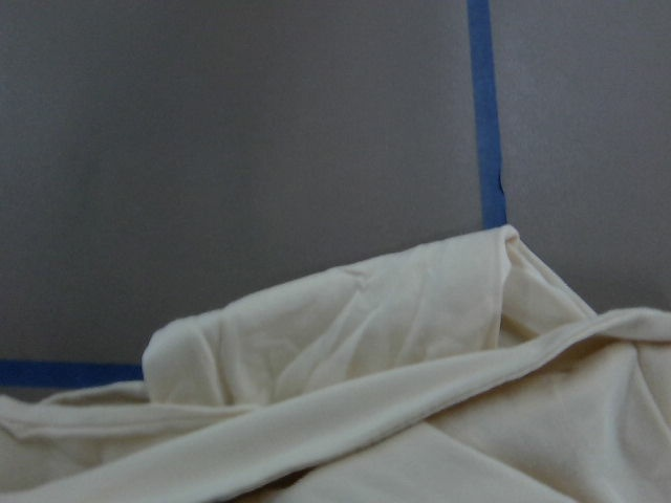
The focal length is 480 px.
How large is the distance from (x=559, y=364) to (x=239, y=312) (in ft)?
0.369

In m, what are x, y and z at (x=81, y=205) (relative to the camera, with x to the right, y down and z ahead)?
(-0.109, -0.019, 0.206)

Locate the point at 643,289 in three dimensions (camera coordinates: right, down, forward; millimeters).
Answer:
(118, 15, 186)

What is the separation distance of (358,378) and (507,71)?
150 millimetres

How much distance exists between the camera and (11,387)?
0.187 metres

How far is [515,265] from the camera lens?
180 mm

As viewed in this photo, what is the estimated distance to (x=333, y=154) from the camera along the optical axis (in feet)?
0.682

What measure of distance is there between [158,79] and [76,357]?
0.126m

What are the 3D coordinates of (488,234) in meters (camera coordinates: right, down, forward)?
(0.057, -0.006, 0.182)

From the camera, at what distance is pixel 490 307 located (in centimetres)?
17.0

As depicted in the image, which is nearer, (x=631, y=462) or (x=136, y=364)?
(x=631, y=462)

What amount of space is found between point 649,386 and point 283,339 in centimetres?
12.5

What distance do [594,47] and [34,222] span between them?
0.842ft

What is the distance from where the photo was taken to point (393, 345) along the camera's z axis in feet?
0.566

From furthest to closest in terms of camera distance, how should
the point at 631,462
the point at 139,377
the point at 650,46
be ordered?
1. the point at 650,46
2. the point at 139,377
3. the point at 631,462

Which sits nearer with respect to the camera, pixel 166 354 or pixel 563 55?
pixel 166 354

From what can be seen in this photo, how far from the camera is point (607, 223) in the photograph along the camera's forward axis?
19.4cm

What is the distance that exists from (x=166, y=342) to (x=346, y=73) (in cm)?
13.7

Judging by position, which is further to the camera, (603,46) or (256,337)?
(603,46)

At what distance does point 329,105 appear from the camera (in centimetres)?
21.4

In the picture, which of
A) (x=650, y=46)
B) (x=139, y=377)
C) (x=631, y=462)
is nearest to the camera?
(x=631, y=462)

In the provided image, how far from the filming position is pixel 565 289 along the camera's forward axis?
0.183 metres

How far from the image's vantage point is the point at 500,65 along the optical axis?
0.216m
